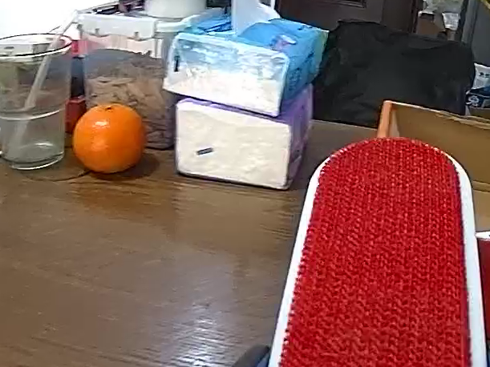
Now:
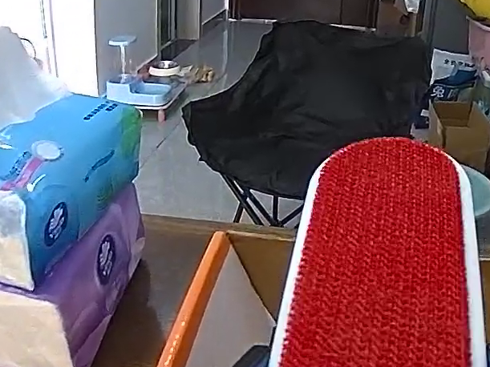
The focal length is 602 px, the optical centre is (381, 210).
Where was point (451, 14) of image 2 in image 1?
[489, 31]
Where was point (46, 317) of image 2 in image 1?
[281, 136]
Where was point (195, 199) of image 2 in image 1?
hidden
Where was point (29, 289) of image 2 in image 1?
[273, 116]
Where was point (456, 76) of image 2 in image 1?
out of view
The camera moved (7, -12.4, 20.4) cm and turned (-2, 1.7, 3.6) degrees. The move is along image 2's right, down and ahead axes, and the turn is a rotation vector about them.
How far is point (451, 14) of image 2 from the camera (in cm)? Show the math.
In image 1: (489, 31)
Lens distortion: too large to triangulate
Estimated depth ~ 272.6 cm
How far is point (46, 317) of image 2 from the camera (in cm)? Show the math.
In image 1: (281, 136)
Lens distortion: too large to triangulate
Estimated depth ~ 26.4 cm
